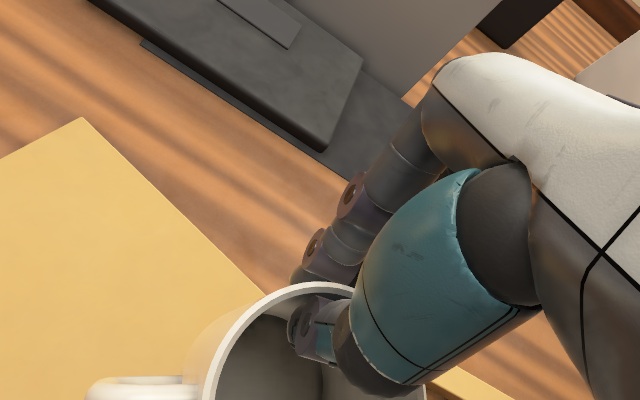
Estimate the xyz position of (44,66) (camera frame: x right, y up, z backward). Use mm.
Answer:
(-248, 120, -421)

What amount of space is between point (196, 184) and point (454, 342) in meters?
0.373

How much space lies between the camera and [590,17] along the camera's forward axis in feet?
4.225

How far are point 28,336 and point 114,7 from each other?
1.059ft

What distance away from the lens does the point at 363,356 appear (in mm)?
127

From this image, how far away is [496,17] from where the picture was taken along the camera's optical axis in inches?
34.08

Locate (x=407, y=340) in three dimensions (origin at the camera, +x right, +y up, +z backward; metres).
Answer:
(0.021, -0.033, -0.111)

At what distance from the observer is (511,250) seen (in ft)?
0.291

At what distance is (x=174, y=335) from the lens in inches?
14.42

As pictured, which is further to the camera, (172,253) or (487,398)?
(487,398)

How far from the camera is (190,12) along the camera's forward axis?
20.09 inches

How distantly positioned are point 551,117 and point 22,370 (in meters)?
0.349

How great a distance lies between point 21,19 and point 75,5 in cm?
5.5

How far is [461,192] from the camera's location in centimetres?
10.4

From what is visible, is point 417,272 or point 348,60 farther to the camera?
point 348,60

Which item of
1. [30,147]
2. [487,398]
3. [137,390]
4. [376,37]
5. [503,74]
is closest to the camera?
[503,74]

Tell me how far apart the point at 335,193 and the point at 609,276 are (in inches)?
18.10

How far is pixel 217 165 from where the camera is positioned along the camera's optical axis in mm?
466

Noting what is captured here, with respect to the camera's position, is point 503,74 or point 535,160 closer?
point 535,160

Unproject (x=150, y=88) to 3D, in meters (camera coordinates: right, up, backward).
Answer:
(-0.169, 0.111, -0.467)

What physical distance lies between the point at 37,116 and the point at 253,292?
238mm

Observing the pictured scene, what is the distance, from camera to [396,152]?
165 millimetres

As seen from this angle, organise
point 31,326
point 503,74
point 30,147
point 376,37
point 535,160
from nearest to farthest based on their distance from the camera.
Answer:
point 535,160, point 503,74, point 31,326, point 30,147, point 376,37
